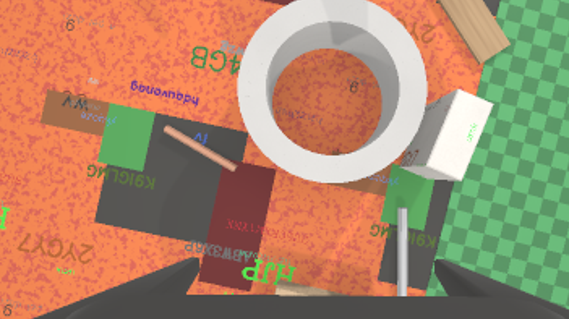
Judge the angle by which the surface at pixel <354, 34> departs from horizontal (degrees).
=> 89 degrees
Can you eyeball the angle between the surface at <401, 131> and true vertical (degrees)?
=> 90 degrees
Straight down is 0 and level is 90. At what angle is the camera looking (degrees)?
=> 3 degrees
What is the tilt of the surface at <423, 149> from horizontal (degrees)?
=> 90 degrees
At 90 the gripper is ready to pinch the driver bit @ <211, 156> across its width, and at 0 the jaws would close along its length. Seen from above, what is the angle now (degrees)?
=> 30 degrees
